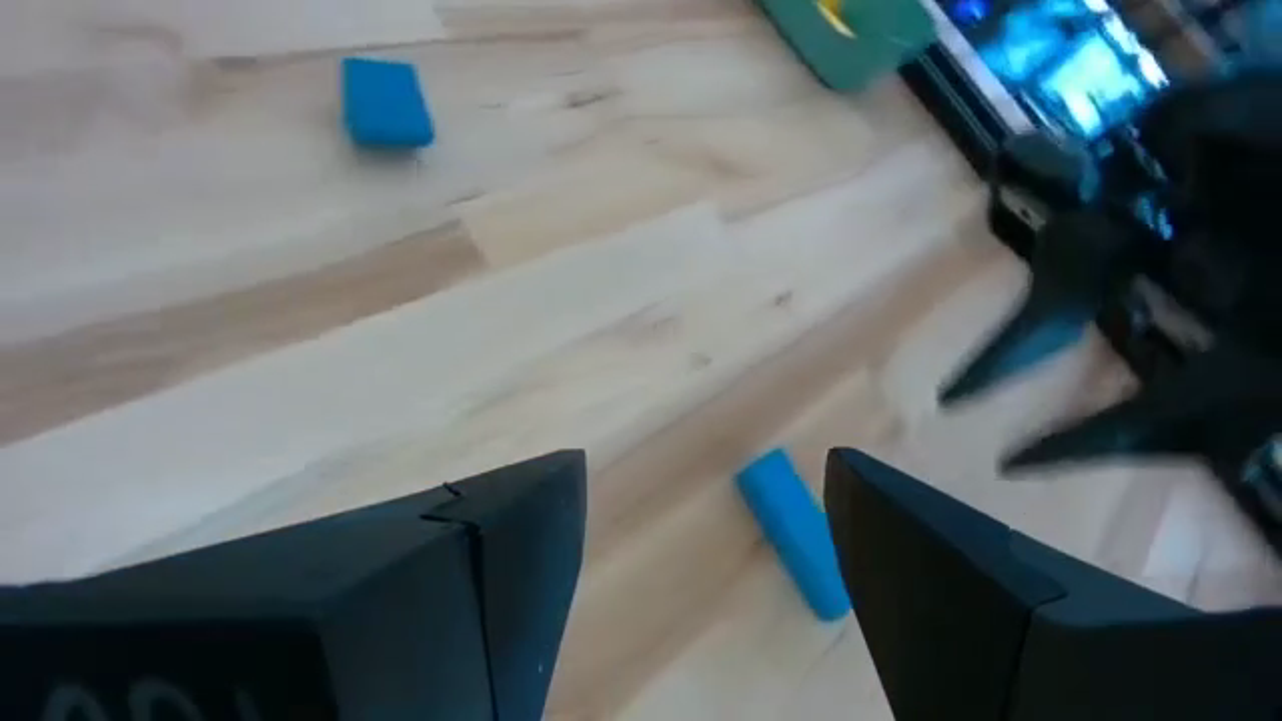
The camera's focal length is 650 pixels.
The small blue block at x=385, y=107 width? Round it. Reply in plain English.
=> To grasp the small blue block at x=385, y=107, the gripper must open about 3 cm.
